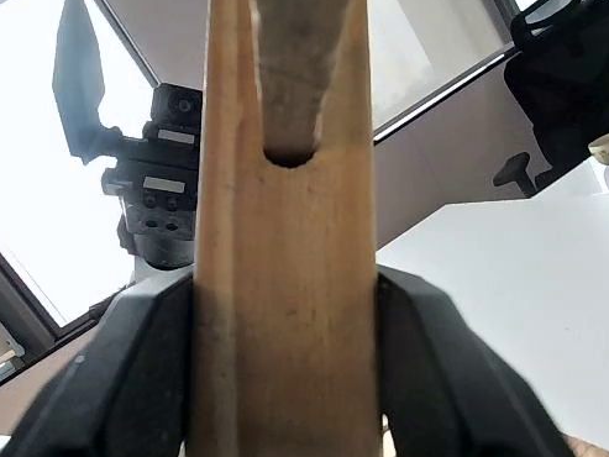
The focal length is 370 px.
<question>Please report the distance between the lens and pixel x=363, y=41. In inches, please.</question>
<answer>4.0in, roughly.</answer>
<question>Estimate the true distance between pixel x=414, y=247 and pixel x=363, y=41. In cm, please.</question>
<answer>Around 80.6cm.</answer>
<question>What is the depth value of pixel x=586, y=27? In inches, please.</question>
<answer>Roughly 56.4in from the viewpoint.</answer>
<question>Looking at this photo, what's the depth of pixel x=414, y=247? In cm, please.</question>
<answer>It's roughly 86.6cm from the lens.</answer>
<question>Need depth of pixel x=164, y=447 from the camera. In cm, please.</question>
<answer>That's 7.0cm.</answer>
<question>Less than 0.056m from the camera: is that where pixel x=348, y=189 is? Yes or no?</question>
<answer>No</answer>
